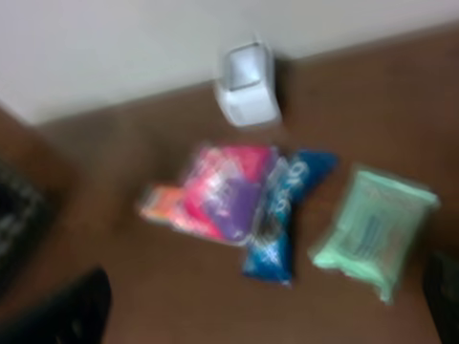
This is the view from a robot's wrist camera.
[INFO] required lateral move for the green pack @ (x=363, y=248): right
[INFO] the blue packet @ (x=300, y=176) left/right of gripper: right
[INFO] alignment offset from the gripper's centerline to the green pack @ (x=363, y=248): 0.103 meters right, 0.127 meters down
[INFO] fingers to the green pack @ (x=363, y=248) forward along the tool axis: 0.176 meters
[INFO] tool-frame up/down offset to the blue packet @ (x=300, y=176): 0.097 meters down
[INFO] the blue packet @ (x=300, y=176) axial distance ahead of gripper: 0.280 meters
